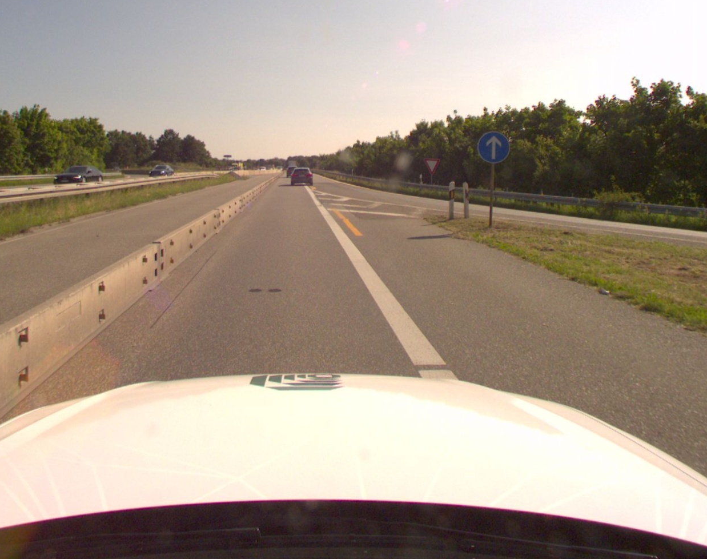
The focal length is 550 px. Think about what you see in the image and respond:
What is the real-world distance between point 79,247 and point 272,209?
922cm

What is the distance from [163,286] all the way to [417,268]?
3648mm

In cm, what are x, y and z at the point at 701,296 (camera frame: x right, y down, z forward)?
(381, 11, 686)

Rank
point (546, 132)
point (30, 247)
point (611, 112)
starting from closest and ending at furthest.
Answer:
1. point (30, 247)
2. point (611, 112)
3. point (546, 132)

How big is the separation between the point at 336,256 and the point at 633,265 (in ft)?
14.7

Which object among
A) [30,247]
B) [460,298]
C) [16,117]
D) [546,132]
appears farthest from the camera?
[16,117]

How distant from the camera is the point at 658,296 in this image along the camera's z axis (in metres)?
6.79

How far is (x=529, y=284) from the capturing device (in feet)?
24.0

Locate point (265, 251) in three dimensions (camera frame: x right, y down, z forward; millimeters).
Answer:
(-1598, -483, 9743)

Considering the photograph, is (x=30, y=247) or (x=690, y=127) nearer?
(x=30, y=247)

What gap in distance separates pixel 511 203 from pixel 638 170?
7.80 meters

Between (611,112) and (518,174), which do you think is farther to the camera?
(518,174)

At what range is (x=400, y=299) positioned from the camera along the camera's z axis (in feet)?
21.3

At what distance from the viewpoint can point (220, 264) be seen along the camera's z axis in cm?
848

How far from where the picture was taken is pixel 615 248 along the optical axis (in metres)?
10.5

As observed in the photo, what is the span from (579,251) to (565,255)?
840mm

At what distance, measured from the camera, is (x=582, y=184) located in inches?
1151

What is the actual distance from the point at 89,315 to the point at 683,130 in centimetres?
2954

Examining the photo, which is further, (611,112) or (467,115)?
(467,115)

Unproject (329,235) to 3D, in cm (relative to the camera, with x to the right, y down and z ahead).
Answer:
(-57, -95, 1206)

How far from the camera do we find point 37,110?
180ft

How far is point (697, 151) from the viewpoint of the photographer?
26.1 meters

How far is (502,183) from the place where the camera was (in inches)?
1334
